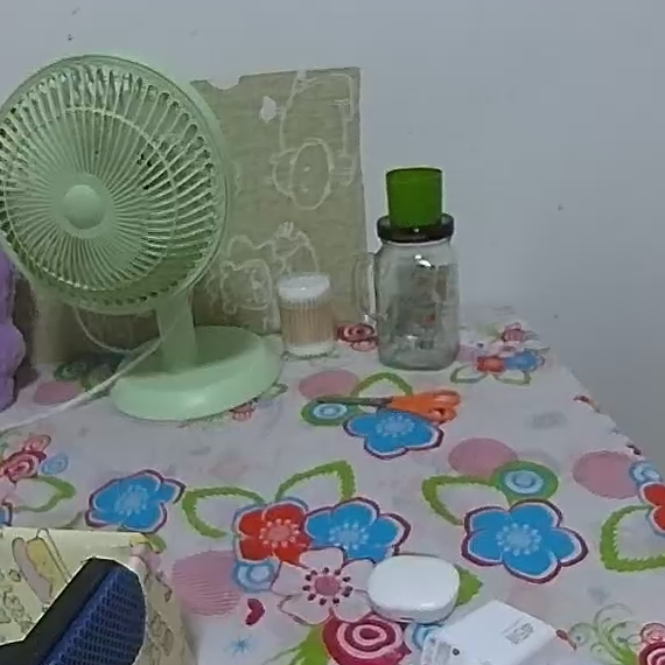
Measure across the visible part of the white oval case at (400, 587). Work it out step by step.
Physical size ≈ 5.4 cm
Opposite edges: (366, 584), (458, 592)
Size in the image = √((458 - 366)² + (592 - 584)²) = 92 px
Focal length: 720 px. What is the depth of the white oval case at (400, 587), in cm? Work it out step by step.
Distance = focal length × physical size / size in the image = 720 × 5.4 / 92 = 42.3 cm
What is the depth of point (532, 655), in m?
0.340
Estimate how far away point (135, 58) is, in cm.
45.9
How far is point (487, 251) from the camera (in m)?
0.816
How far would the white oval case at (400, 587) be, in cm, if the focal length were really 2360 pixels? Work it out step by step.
Distance = focal length × physical size / size in the image = 2360 × 5.4 / 92 = 138.5 cm
